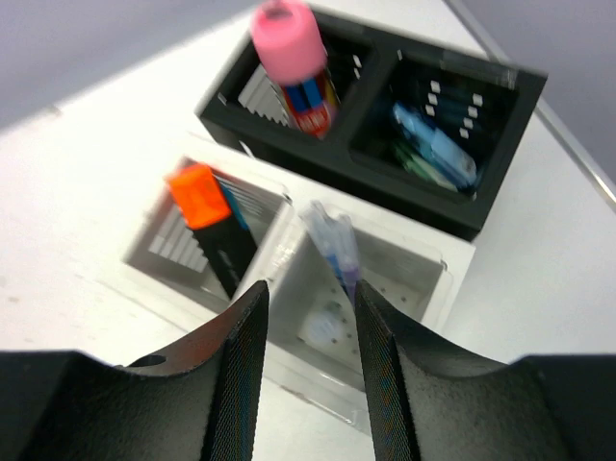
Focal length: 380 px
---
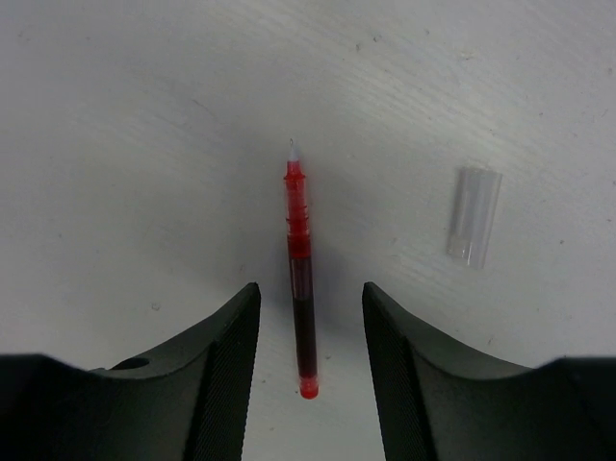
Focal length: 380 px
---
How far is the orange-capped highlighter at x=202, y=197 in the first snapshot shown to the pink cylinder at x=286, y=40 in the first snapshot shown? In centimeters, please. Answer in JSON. {"value_cm": 10.9}
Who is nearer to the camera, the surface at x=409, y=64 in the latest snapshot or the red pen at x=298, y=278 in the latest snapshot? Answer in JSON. {"value": "surface at x=409, y=64 in the latest snapshot"}
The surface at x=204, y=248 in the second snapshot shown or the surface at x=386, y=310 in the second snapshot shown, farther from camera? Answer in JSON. {"value": "surface at x=204, y=248 in the second snapshot shown"}
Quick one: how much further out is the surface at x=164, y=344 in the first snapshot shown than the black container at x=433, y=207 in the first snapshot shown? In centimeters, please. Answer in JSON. {"value_cm": 13.4}
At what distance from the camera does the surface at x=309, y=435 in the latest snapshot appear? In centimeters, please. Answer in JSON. {"value_cm": 20.5}
